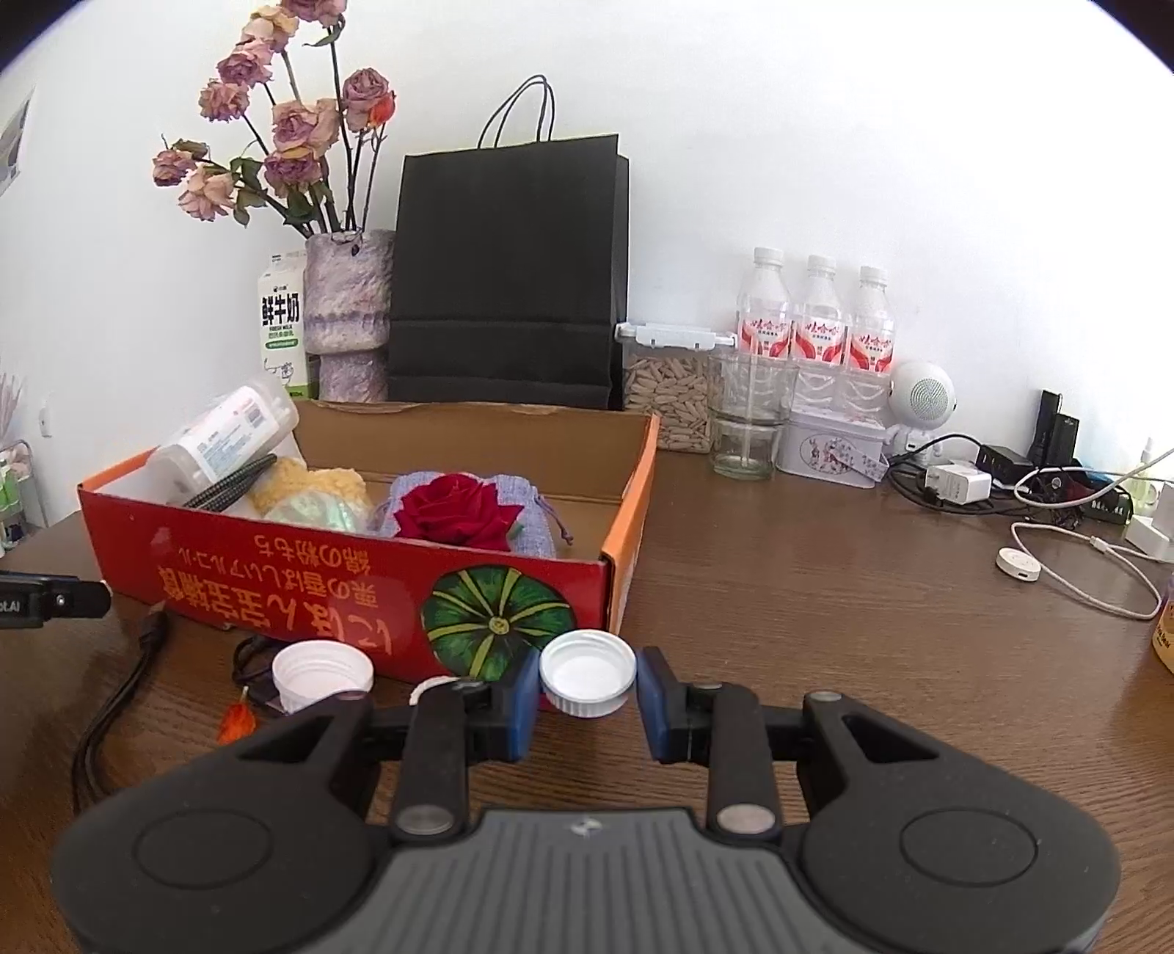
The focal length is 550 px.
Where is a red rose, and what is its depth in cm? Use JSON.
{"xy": [458, 511], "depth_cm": 22.7}
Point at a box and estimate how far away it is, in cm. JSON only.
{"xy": [805, 448], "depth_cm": 49.4}
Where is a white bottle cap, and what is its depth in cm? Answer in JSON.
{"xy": [588, 667], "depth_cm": 12.9}
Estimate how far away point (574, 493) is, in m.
0.408
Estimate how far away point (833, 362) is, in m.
0.529
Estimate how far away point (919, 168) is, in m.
0.451
